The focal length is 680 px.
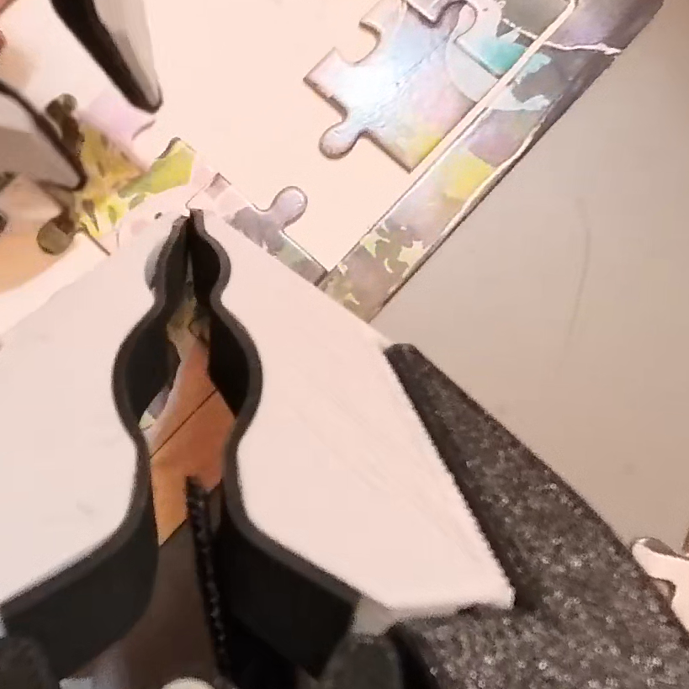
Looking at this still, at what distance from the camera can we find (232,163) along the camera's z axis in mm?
155

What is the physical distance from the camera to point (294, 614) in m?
0.073

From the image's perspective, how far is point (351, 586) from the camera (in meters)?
0.069

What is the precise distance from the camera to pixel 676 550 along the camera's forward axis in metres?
0.166
